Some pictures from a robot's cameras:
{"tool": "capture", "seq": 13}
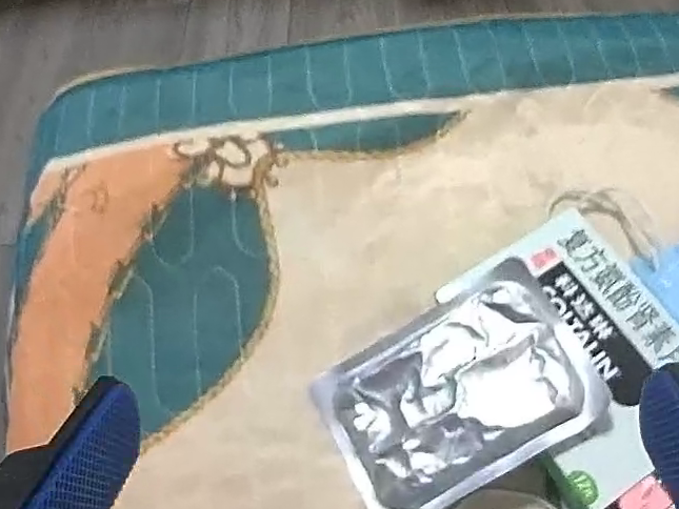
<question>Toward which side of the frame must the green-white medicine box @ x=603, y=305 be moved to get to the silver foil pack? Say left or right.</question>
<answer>Left</answer>
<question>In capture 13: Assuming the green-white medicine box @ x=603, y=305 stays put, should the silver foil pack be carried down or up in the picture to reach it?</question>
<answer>Up</answer>
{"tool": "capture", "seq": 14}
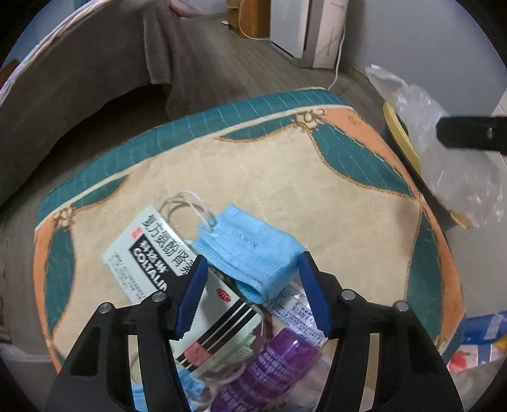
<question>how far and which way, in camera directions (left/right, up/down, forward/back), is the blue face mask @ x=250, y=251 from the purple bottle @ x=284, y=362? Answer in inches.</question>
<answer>0.8 in to the left / 2.6 in up / 1.4 in forward</answer>
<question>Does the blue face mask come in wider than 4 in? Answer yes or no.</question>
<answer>No</answer>
